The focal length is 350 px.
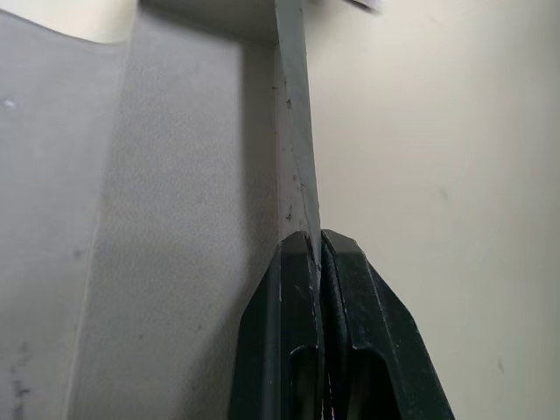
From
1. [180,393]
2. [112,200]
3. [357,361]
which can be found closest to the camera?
[357,361]

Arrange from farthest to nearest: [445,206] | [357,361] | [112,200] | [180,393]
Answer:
[445,206]
[112,200]
[180,393]
[357,361]

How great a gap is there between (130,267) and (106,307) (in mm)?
12

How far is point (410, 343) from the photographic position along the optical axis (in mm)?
60

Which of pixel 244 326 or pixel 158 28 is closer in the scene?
pixel 244 326

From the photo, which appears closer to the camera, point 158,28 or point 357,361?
point 357,361

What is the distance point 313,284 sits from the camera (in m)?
0.070

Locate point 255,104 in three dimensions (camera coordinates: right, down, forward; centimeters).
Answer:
(-0.9, -4.0, 12.8)

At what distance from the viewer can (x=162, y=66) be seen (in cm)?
12.7

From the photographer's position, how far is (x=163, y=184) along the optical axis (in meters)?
0.109

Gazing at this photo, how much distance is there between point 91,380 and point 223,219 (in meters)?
0.054

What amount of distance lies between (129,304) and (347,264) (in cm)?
6.0

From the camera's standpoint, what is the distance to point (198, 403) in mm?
82

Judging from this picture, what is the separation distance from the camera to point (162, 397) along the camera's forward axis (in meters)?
0.083

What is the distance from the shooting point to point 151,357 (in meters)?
0.087

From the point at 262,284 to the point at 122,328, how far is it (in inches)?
1.78

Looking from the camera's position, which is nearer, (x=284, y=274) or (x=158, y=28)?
(x=284, y=274)

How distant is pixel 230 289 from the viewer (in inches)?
3.79

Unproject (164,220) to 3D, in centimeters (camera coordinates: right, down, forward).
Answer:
(-3.5, 0.3, 10.4)

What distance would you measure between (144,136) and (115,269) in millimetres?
45

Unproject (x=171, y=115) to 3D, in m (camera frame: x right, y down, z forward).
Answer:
(-0.038, -0.034, 0.121)

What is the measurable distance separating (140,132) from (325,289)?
3.27 inches

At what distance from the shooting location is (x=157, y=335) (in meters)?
0.089
